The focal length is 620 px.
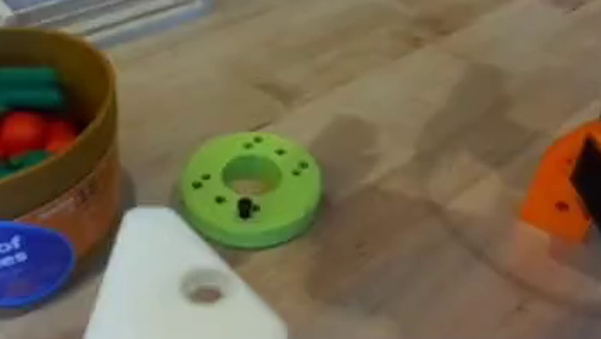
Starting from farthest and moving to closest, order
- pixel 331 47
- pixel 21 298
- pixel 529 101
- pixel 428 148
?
pixel 331 47, pixel 529 101, pixel 428 148, pixel 21 298

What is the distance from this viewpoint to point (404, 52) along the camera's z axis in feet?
1.778

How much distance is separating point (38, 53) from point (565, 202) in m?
0.324

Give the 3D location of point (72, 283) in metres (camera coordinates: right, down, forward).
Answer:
(-0.125, 0.062, 0.343)

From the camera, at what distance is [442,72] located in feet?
1.704

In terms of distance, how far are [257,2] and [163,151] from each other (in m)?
0.232

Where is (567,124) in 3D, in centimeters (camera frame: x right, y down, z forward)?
(20.2, -3.5, 47.6)

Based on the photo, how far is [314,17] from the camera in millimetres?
578

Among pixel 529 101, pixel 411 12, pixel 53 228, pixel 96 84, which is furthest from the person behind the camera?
pixel 411 12

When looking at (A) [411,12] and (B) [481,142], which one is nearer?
(B) [481,142]

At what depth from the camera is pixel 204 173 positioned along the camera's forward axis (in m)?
0.386

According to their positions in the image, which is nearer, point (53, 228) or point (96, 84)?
point (53, 228)

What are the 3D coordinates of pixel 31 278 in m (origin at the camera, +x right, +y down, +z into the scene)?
(-0.134, 0.054, 0.311)

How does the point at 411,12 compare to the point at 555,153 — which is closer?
the point at 555,153

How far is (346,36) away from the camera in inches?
21.83

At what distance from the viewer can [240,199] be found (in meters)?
0.357

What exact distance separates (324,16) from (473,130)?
19.6cm

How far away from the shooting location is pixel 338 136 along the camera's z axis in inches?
17.74

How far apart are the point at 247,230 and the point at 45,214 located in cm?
11.2

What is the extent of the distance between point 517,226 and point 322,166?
12.9 centimetres

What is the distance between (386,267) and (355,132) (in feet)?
0.405

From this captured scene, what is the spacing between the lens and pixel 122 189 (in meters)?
0.399

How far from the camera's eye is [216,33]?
548mm
